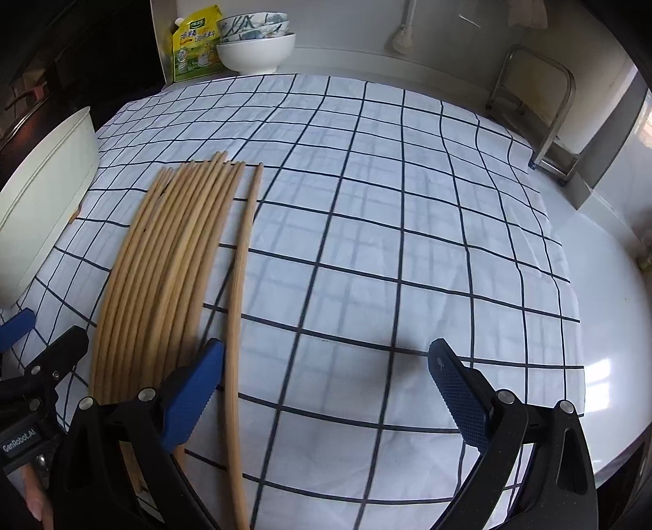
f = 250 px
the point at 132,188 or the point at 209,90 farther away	the point at 209,90
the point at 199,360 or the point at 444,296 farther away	the point at 444,296
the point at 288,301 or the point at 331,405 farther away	the point at 288,301
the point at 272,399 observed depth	10.7 cm
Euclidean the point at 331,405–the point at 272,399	2.8 cm
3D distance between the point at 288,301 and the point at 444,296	8.9 cm
